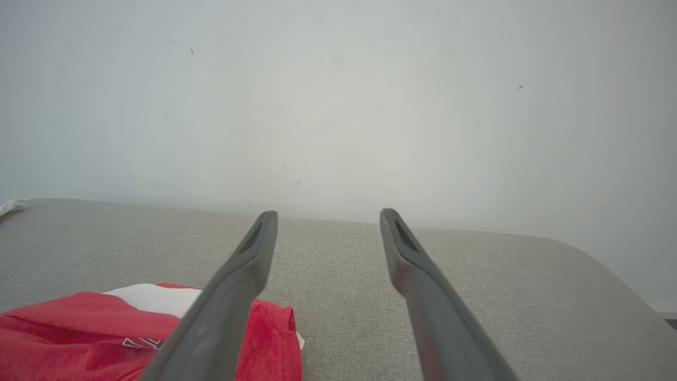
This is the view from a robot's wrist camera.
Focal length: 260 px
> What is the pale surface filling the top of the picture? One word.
Wall
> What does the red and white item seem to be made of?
It seems to be made of fabric.
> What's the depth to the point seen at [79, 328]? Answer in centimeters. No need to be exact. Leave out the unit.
17
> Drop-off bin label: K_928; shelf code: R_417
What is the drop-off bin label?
K_928
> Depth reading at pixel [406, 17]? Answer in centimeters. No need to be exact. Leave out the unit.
41
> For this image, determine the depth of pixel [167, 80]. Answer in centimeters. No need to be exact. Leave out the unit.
50
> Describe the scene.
Two dark gripper fingers reach over a grey, textured surface in front of a plain pale wall. A crumpled red and white cloth item lies at the lower left. The rest of the surface is mostly empty.
